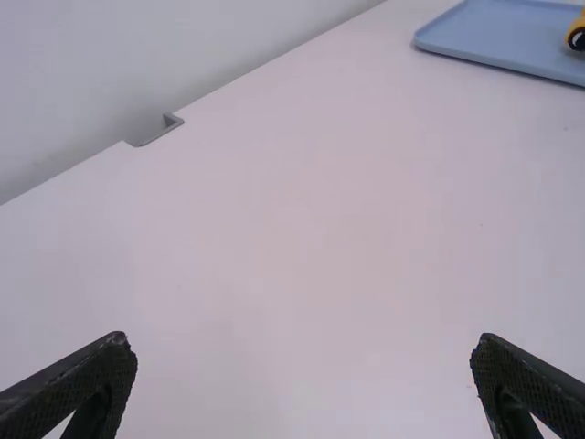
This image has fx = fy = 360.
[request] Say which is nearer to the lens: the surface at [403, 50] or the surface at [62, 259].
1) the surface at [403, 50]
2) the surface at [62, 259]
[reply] 2) the surface at [62, 259]
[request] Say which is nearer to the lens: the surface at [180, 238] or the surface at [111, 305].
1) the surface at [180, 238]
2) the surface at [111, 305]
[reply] 2) the surface at [111, 305]
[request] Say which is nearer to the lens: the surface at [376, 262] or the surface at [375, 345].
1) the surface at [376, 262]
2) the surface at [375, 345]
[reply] 2) the surface at [375, 345]
